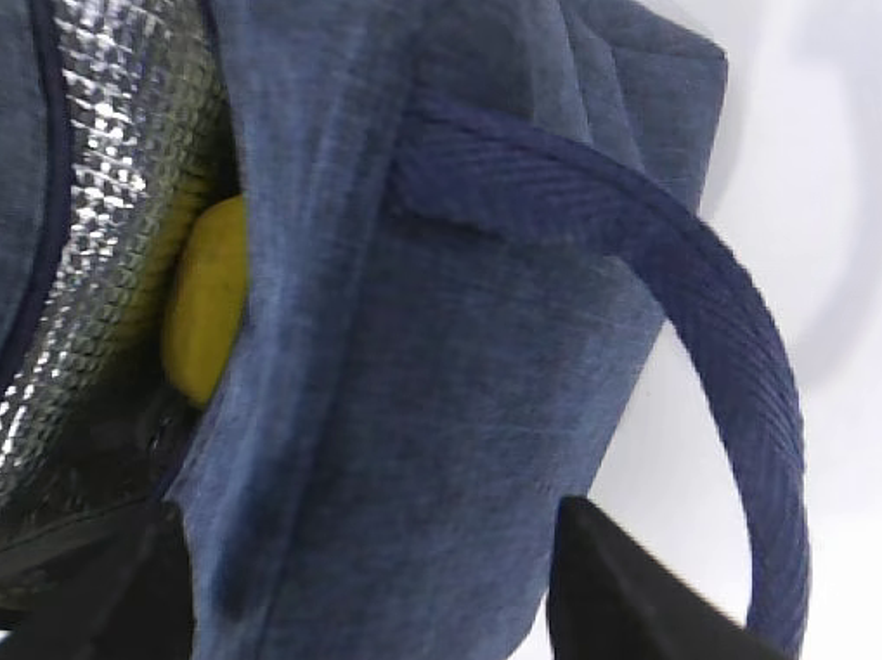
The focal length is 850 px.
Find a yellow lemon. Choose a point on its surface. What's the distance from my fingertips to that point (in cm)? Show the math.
Where the fingertips would meet: pixel (362, 559), depth: about 12.1 cm
Yellow lemon: pixel (208, 300), depth: about 23.2 cm
Forward = object depth - fingertip depth = 23.2 - 12.1 = 11.1 cm
Right of the fingertips: about -4.3 cm
Down from the fingertips: about -4.7 cm
Distance = sqrt(forward^2 + right^2 + down^2) = sqrt(11.1^2 + (-4.3)^2 + (-4.7)^2) = 12.8 cm
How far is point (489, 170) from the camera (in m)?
0.12
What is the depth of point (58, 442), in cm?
21.7
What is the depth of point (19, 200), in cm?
18.4
